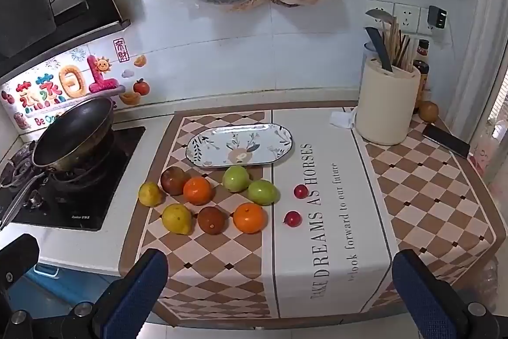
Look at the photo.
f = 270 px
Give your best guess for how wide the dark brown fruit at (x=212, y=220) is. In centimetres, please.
Probably around 5.7 centimetres.
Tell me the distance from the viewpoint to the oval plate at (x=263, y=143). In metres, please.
The camera is 0.705 metres from the oval plate at (x=263, y=143).
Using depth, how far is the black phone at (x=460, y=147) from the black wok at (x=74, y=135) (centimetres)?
roughly 120.0 centimetres
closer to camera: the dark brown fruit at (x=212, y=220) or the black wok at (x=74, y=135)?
It looks like the dark brown fruit is nearer.
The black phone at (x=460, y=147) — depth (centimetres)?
About 66.2 centimetres.
